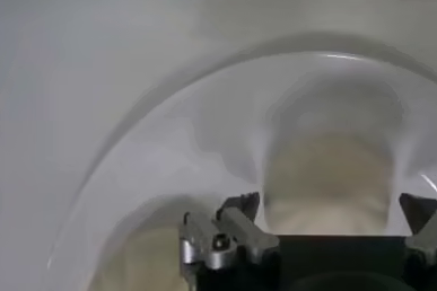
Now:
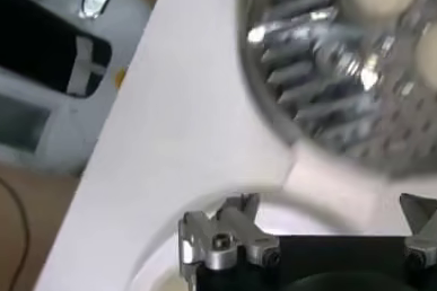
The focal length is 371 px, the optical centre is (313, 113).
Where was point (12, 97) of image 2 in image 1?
out of view
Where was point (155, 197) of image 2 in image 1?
[75, 103]
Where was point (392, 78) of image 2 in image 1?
out of view
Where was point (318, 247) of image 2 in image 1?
on the gripper
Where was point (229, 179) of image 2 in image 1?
[207, 41]
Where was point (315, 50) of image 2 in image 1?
out of view
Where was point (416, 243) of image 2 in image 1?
on the gripper
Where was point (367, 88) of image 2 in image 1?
out of view
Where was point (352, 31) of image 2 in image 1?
out of view
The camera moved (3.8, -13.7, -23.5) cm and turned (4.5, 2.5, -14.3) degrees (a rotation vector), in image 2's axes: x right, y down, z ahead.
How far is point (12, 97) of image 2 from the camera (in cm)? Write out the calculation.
In image 1: out of view, so can't triangulate
Depth by eye ~ 93.1 cm
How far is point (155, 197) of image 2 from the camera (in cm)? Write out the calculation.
In image 1: (75, 103)
Lens distortion: small
Without the rotation = (75, 103) rotated by (-4.5, -2.5, 14.3) degrees = (60, 70)
Shift in y = 70 - 197 = -127 px
Pixels from centre = 70 - 113 = -43 px
Depth = (focal length * move down - pixels from centre * move ahead) / shift = (371 * (-13.7) - (-43) * (-23.5)) / (-127) = (-5082.7 - 1010.5) / (-127) = -6093.2 / (-127) = 48.0 cm
